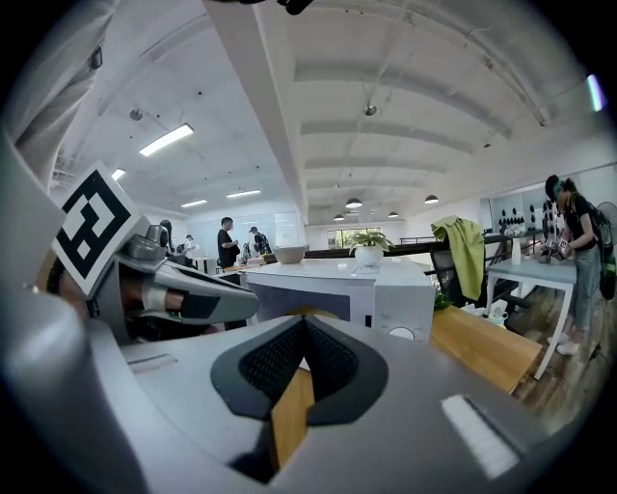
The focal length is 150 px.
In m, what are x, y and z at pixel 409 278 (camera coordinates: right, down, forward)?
(0.145, 0.049, 0.180)

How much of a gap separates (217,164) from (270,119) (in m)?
3.831

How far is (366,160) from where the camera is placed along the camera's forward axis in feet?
13.111

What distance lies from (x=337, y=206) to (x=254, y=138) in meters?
4.452

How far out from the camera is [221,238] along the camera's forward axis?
260.7cm

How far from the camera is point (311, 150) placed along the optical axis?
138.36 inches

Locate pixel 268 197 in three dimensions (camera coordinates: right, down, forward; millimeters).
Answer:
(-1429, -1722, 5076)

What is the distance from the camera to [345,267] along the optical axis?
31.5 cm

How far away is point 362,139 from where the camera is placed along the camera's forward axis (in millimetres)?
3089

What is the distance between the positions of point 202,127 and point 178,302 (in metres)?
3.911

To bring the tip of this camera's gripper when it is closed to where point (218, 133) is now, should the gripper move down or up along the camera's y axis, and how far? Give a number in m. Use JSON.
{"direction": "up", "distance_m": 2.547}

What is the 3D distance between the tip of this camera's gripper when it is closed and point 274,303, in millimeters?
364

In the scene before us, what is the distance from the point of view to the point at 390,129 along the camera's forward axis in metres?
2.690

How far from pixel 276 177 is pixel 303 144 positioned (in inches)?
65.19

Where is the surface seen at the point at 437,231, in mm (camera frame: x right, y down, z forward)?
(926, -95, 832)

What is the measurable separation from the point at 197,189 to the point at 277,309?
6.460m

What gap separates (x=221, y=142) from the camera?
9.184ft

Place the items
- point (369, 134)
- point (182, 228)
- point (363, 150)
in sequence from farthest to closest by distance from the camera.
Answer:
1. point (182, 228)
2. point (363, 150)
3. point (369, 134)

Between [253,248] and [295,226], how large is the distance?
270.2cm

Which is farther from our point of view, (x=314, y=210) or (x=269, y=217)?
(x=314, y=210)

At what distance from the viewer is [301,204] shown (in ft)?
12.502

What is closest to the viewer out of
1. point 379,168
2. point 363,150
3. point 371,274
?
point 371,274

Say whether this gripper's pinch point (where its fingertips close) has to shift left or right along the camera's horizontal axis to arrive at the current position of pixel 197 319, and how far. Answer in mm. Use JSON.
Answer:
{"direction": "left", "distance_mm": 76}

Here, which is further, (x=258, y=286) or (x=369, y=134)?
(x=369, y=134)

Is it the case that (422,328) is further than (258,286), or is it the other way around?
(258,286)

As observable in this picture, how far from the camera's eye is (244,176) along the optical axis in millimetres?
4550

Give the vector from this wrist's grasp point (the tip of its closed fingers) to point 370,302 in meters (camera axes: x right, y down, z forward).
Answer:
(0.105, 0.037, 0.099)
